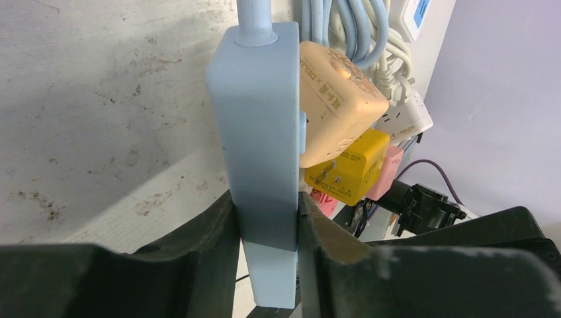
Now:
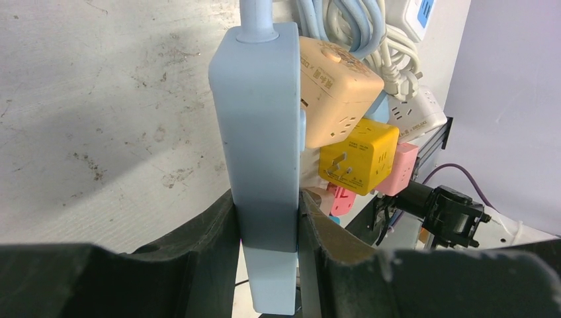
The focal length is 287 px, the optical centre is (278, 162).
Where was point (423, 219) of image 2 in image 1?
[399, 215]
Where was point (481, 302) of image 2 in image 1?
on the gripper
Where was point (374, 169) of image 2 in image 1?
[364, 179]
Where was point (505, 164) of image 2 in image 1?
[475, 160]
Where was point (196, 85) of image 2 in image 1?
[176, 98]
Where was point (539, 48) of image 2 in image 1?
[516, 50]
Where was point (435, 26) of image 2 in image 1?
[425, 24]
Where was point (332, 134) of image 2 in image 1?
[328, 154]
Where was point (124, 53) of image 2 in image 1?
[84, 63]
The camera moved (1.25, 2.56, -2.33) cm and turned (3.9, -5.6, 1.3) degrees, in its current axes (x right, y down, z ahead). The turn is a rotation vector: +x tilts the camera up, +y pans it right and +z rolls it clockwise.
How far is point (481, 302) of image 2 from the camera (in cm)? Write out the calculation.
Match in image 1: it moves with the camera, so can't triangulate
Estimated depth ≈ 3.0 cm
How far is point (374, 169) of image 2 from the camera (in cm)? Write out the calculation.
Match in image 1: (364, 179)
Lens distortion: small
With the camera's turn undone = (364, 179) rotated by (-3.9, 5.6, -1.3) degrees = (397, 197)
Parallax in y = 197 - 169 = 28 px
Pixels from centre = 197 - 162 = 35 px
Depth = (focal length · move down - pixels from centre · move ahead) / parallax = (287 · 2.56 - 35 · (-2.33)) / 28 = (734.72 - (-81.55)) / 28 = 816.27 / 28 = 29.2 cm
